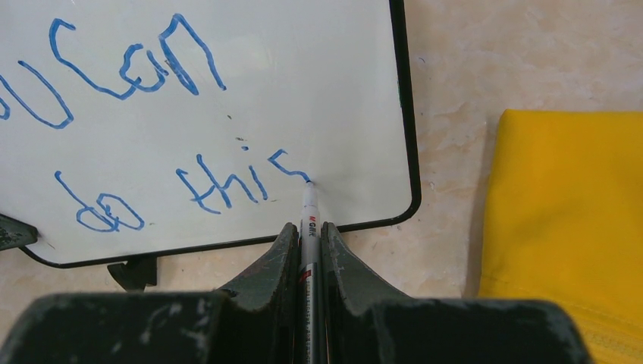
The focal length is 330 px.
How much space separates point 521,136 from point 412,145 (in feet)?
0.311

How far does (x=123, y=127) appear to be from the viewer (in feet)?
0.577

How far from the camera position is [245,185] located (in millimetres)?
197

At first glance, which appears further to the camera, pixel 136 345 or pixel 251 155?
pixel 251 155

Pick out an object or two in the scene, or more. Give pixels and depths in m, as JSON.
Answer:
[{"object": "marker", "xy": [308, 216], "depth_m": 0.142}, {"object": "worktop", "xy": [470, 61], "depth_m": 0.264}, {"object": "whiteboard", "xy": [356, 84], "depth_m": 0.153}]

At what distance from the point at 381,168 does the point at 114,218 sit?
0.598ft

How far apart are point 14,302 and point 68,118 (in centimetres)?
22.5

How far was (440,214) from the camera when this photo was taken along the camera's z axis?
235 millimetres

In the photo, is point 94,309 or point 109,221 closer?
point 94,309

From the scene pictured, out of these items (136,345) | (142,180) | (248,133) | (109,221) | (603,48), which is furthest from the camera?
(603,48)

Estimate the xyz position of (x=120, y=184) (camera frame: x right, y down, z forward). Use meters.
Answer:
(-0.125, 0.000, 0.202)

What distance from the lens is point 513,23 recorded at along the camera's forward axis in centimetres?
26.5

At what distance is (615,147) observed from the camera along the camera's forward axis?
0.194 metres

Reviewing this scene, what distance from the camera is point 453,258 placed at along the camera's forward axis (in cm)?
22.6

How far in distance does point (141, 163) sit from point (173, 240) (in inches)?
2.62

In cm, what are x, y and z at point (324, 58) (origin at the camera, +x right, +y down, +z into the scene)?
(0.1, -5.6, 14.6)

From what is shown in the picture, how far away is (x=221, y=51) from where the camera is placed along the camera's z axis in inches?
5.78

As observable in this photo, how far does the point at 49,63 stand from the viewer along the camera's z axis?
0.508 feet
